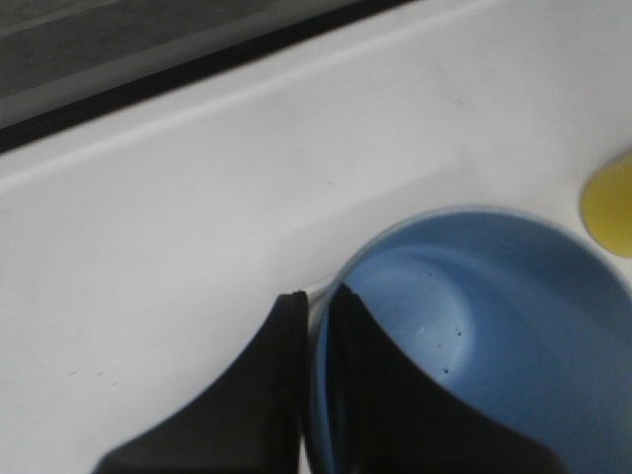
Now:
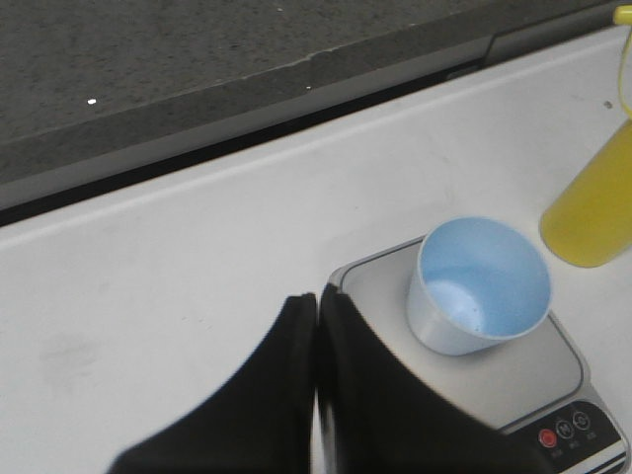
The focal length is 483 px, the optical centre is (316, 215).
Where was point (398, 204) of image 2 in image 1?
[392, 177]
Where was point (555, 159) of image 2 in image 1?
[607, 100]
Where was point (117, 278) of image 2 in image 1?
out of view
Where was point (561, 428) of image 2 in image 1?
out of view
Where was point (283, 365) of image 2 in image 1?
on the gripper
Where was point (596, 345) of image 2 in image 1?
out of view
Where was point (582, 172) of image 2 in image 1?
out of view
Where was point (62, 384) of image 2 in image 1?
out of view
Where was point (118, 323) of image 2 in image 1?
out of view
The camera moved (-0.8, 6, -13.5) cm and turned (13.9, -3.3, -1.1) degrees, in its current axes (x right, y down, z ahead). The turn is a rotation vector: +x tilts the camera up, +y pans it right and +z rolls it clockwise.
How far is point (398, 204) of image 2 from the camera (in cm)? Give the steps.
Same point in image 1: (392, 177)
Lens distortion: small
Without the rotation = (392, 177) rotated by (-13.9, 3.3, 1.1) degrees = (422, 297)
Parallax in y = 297 − 204 = 93 px
Pixels from centre = 297 − 215 = 82 px
Depth = (focal length × move down − pixels from centre × move ahead) ÷ parallax = (483 × 6 − 82 × (-13.5)) ÷ 93 = (2898 − (-1107)) ÷ 93 = 4005 ÷ 93 = 43.1 cm
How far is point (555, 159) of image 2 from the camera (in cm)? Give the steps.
Same point in image 1: (607, 100)
Lens distortion: small
Without the rotation = (607, 100) rotated by (-13.9, 3.3, 1.1) degrees = (639, 223)
Parallax in x = 639 − 555 = 84 px
Pixels from centre = 639 − 316 = 323 px
Depth = (focal length × move right − pixels from centre × move ahead) ÷ parallax = (483 × (-0.8) − 323 × (-13.5)) ÷ 84 = (-386.4 − (-4360.5)) ÷ 84 = 3974.1 ÷ 84 = 47.3 cm
